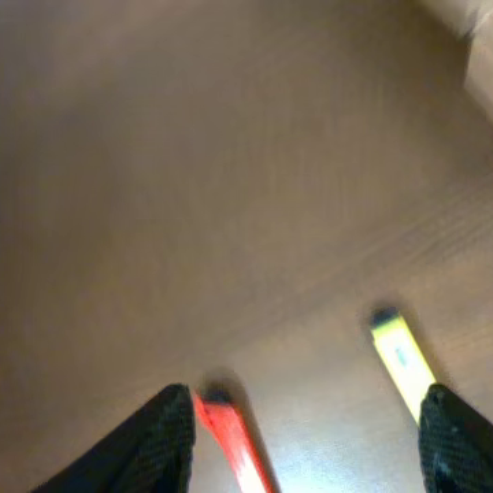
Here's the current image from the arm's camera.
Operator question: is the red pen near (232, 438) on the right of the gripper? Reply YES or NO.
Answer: NO
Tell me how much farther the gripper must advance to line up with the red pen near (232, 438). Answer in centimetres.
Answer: 19
